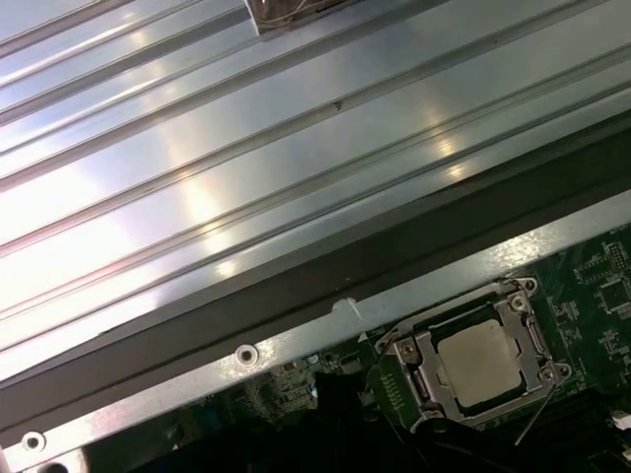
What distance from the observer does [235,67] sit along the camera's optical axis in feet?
0.841

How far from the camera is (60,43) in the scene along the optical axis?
10.02 inches

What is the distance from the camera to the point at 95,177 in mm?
257

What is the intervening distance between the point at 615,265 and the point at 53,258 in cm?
35.9

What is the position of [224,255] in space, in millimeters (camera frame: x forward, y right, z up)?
(260, -61, -10)

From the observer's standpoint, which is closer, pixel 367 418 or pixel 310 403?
pixel 367 418

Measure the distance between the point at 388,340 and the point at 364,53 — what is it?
0.609 feet

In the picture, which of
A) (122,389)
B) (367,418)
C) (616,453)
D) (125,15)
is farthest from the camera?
(125,15)

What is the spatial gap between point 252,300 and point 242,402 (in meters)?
0.181

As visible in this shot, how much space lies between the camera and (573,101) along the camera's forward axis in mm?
256

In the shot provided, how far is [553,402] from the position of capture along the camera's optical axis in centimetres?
23.5

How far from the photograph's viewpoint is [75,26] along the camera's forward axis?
0.254 meters

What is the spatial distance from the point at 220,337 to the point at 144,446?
0.297ft

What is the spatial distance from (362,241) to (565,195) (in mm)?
44

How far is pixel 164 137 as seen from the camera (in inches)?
10.13

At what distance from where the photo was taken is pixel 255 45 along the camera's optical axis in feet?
0.839

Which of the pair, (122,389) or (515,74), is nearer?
(122,389)

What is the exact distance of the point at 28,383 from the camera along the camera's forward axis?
0.085 meters

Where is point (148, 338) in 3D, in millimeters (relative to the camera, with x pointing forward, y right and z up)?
(83, -36, -21)

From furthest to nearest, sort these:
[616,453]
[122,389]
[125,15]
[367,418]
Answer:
[125,15]
[616,453]
[367,418]
[122,389]

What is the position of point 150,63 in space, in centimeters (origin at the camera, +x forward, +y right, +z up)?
(25.6, -10.9, 11.8)

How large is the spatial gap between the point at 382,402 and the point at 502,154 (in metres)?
0.177

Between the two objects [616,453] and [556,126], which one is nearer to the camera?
[616,453]
